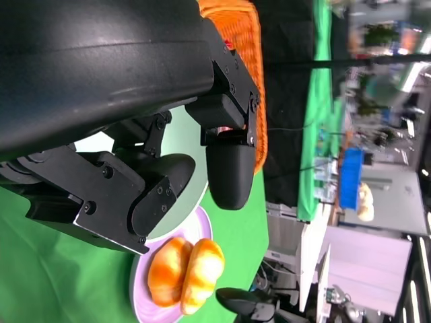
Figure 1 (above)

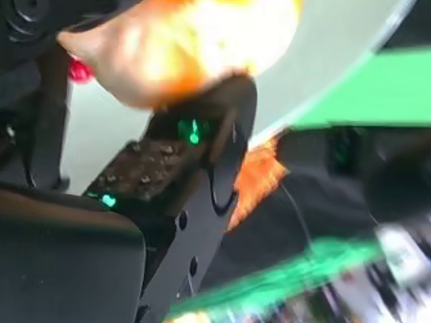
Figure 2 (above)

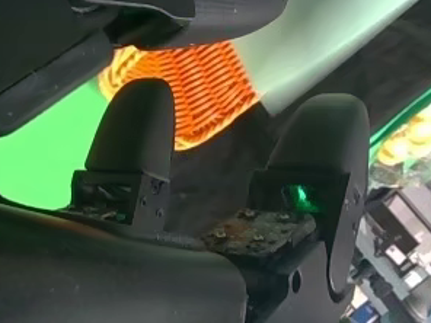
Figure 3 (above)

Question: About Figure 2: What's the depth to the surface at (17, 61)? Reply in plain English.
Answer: Close to 0.077 m.

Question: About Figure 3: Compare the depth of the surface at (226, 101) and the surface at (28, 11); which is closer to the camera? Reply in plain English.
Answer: That's the surface at (28, 11).

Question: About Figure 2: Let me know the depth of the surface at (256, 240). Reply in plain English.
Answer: 0.960 m.

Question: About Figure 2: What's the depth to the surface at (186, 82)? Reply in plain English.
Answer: 0.129 m from the camera.

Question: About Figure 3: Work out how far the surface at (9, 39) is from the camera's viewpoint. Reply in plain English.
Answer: I'd estimate 0.073 m.

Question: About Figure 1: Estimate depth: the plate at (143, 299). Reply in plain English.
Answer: About 0.391 m.

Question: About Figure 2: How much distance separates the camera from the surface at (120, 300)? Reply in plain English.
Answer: 0.081 m from the camera.

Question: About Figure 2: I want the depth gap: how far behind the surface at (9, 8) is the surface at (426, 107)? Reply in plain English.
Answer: 0.656 m more distance.

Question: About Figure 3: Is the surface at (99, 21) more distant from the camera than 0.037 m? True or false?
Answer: True

